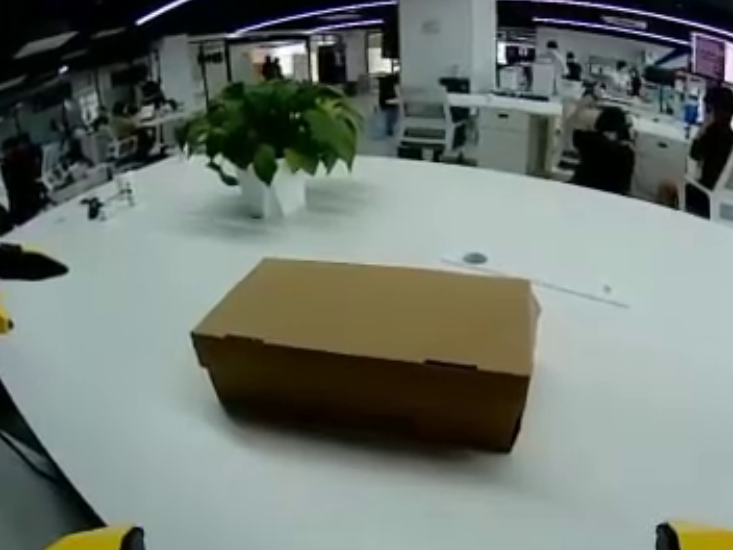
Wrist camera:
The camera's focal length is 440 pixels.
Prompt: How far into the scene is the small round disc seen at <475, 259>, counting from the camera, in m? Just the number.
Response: 0.682

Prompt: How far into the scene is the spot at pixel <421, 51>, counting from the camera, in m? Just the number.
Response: 5.285

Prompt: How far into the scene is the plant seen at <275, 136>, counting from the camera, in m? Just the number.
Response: 0.806

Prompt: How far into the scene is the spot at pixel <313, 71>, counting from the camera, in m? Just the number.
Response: 6.278

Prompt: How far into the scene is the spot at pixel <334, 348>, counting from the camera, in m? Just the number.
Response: 0.344

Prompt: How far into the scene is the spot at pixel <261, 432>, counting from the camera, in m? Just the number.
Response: 0.386

